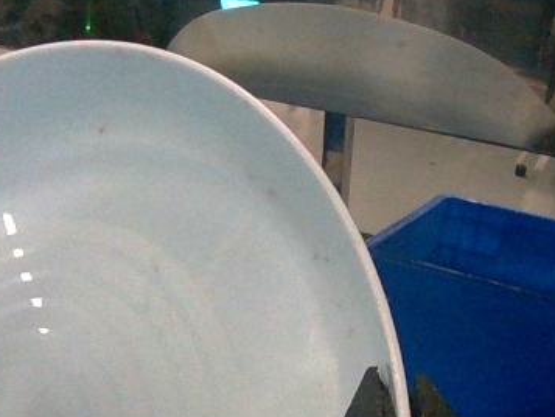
The surface at 283,218 vs the surface at 120,243: is the first one nearer the camera? Yes or no?
Yes.
The surface at 280,291 vs the surface at 52,61: is the first one nearer the camera? Yes or no?
Yes.
The surface at 137,203 vs the surface at 293,274: is the first one nearer the camera? Yes or no?
No.
Depth of the surface at 167,231 from the viewer (inches)? Roughly is fine. Use a full sentence.
The surface at 167,231 has a depth from the camera of 5 inches.
dist the surface at 52,61 to the surface at 167,231 (inches)? Roughly is fine. Use a full sentence.
Measured point to point, the surface at 52,61 and the surface at 167,231 are 2 inches apart.
